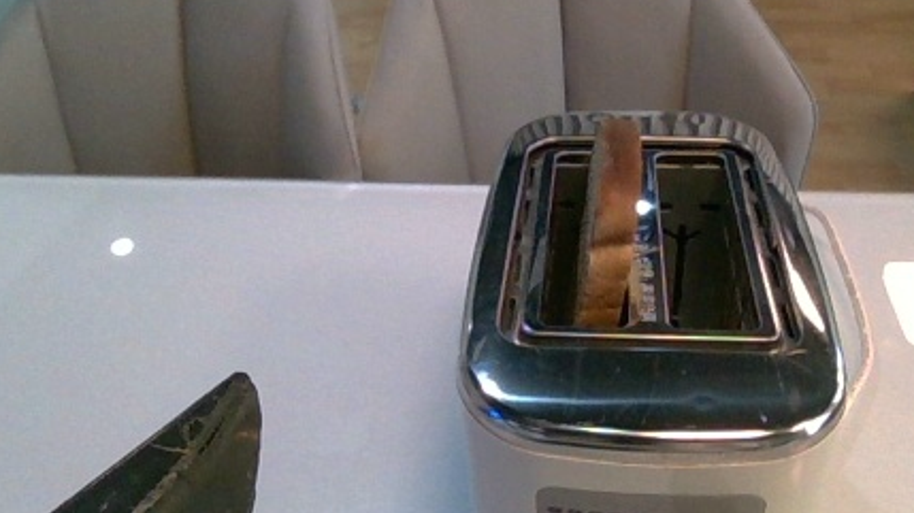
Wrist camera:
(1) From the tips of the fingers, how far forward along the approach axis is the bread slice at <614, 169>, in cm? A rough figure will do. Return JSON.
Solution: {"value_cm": 26}
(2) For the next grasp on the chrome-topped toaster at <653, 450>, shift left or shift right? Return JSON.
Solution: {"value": "right"}
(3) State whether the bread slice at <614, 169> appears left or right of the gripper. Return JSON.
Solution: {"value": "right"}
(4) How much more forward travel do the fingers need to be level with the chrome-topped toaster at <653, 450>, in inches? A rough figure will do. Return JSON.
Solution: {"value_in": 6}
